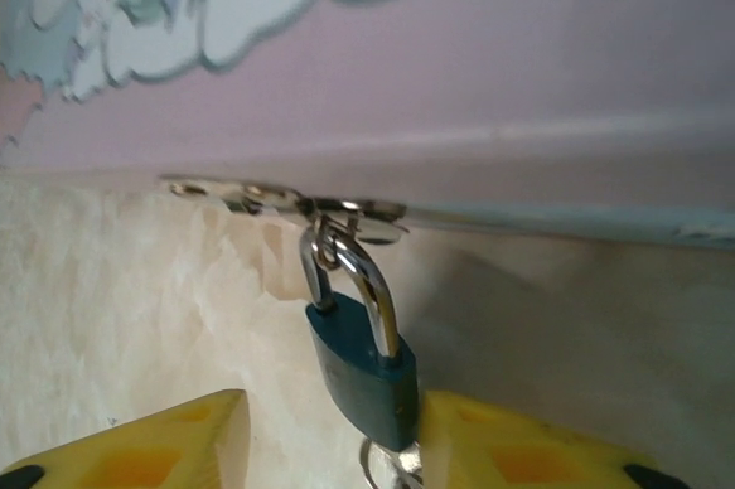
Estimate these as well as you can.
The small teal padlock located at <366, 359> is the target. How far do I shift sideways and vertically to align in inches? right: 0.2 inches, then up: 0.6 inches
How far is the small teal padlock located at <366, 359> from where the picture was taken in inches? approximately 3.3 inches
